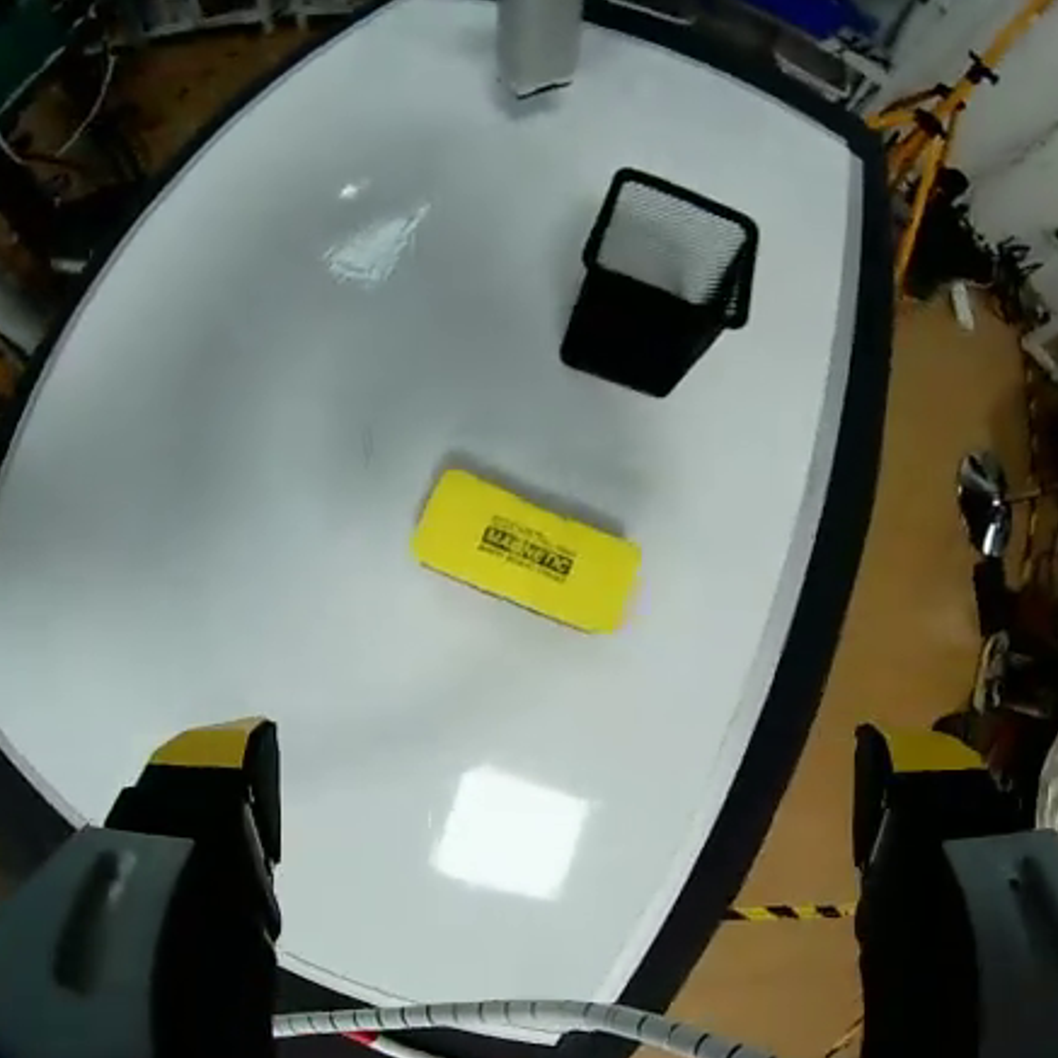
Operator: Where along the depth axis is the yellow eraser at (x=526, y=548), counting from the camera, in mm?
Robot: 246
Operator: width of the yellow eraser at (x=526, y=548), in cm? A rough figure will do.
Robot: 5
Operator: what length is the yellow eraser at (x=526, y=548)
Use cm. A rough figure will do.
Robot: 11
